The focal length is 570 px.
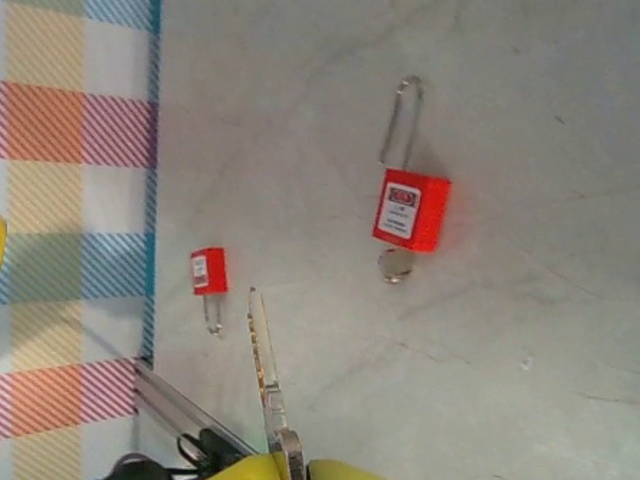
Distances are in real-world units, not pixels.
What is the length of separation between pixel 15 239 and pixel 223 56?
0.339 meters

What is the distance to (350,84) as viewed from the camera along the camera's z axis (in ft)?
1.377

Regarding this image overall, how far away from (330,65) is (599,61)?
20.5 cm

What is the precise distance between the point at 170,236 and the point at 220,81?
20.1 centimetres

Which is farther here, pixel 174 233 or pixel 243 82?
pixel 174 233

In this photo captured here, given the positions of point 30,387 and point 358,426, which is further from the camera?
point 30,387

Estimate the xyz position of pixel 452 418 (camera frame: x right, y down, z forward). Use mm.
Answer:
(81, 111, 346)

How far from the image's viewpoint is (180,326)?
652 mm

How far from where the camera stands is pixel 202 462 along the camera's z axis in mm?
582

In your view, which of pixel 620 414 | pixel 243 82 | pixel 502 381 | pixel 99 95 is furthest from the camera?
pixel 99 95

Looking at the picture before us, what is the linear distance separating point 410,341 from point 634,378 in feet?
0.453

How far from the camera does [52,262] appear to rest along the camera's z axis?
0.688 metres

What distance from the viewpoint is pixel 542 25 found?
0.998ft

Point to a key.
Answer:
[262, 341]

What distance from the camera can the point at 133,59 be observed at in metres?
0.727

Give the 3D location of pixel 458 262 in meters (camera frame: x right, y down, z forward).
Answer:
(0.083, 0.014, 0.345)

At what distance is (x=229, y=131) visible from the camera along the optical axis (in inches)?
21.94

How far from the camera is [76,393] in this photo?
0.722 meters
